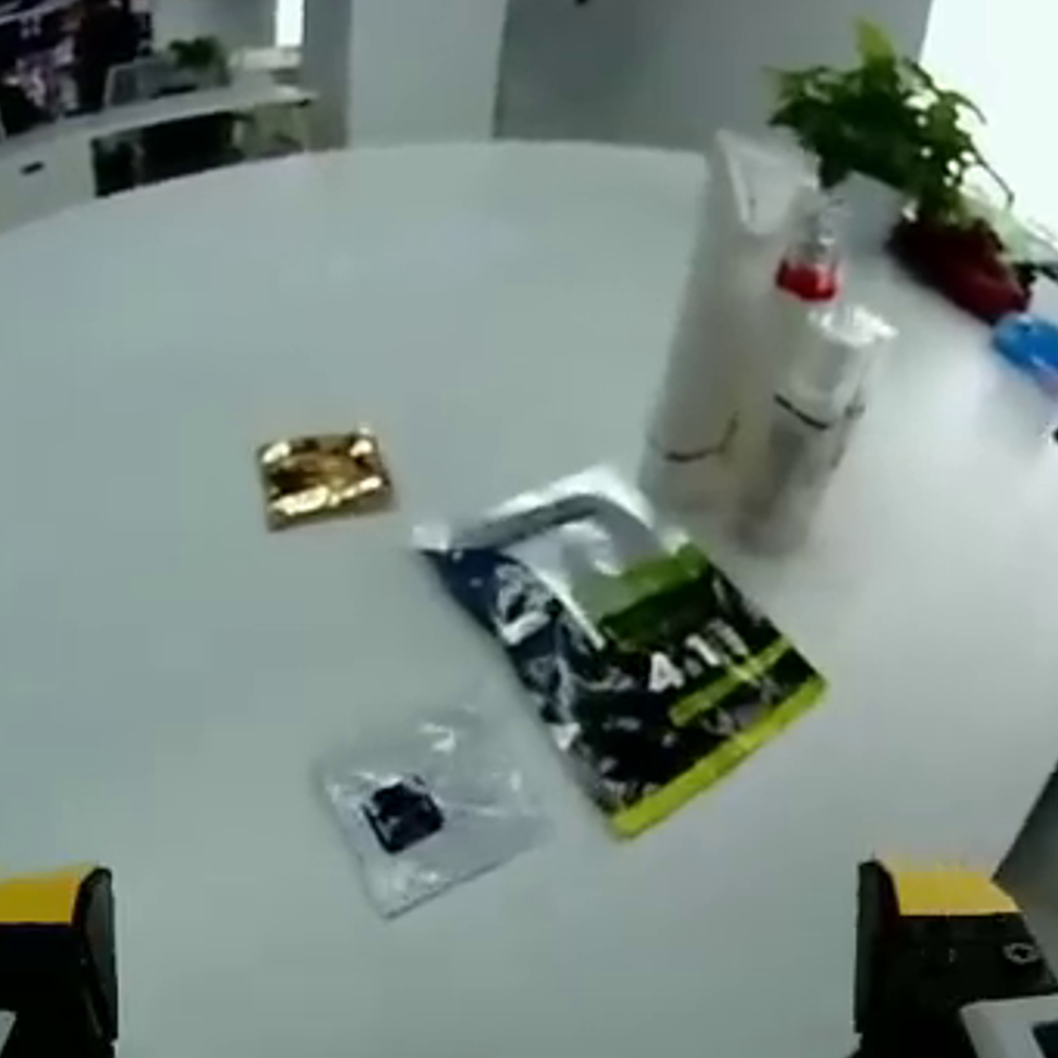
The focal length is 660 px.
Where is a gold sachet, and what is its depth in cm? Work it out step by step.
Position in the image: (324, 476)
Opposite edges: (263, 488), (385, 464)
Span in the image = √((385 − 263)² + (488 − 464)²) = 124 px
Physical span ≈ 6.3 cm
Depth = focal length × physical span / span in the image = 660 × 6.3 / 124 = 33.5 cm
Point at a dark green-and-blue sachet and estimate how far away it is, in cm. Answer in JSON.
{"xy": [631, 646], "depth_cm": 25.8}
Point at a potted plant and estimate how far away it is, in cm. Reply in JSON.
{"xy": [895, 125], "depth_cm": 60.9}
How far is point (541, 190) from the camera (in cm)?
74.3
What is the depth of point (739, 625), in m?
0.269
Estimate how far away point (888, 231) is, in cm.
74.8
